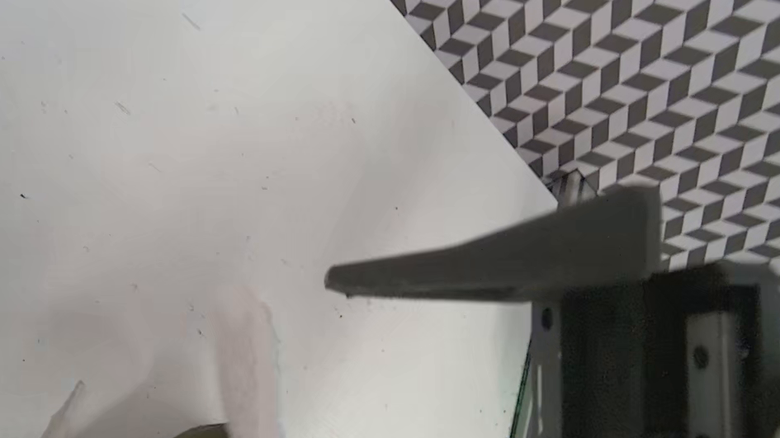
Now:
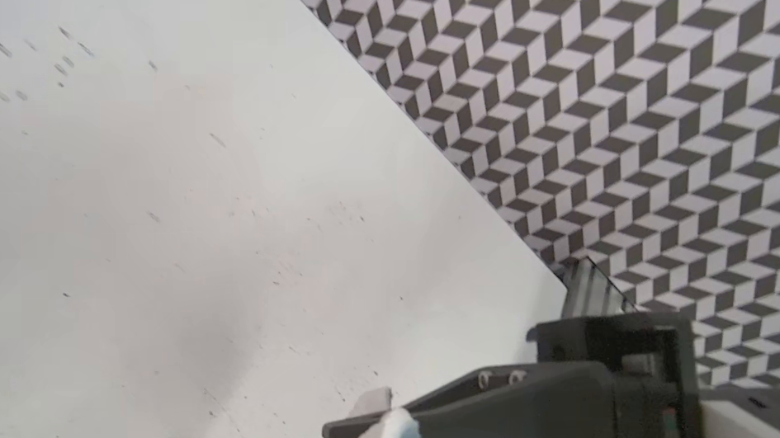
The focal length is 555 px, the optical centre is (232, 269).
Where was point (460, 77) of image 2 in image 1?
out of view
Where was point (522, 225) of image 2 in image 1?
[511, 136]
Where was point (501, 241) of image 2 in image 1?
[494, 151]
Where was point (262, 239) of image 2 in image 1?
[247, 140]
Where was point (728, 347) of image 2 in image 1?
[710, 261]
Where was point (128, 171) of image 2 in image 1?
[92, 55]
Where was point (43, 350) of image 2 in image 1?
[1, 260]
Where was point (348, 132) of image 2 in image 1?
[336, 25]
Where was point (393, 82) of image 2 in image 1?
out of view
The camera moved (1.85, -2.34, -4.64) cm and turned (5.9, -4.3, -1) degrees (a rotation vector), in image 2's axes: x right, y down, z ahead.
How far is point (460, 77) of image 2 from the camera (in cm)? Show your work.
In image 1: out of view, so can't triangulate
Estimated depth ≈ 59.6 cm
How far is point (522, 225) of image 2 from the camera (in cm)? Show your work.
In image 1: (511, 136)
Lens distortion: small
Without the rotation = (511, 136) rotated by (-5.9, 4.3, 1) degrees = (561, 196)
Parallax in x = 561 − 522 = 39 px
Pixels from centre = 561 − 232 = 329 px
Depth = (focal length × move right − pixels from centre × move ahead) / parallax = (555 × 1.85 − 329 × (-4.64)) / 39 = (1026.75 − (-1526.56)) / 39 = 2553.31 / 39 = 65.5 cm
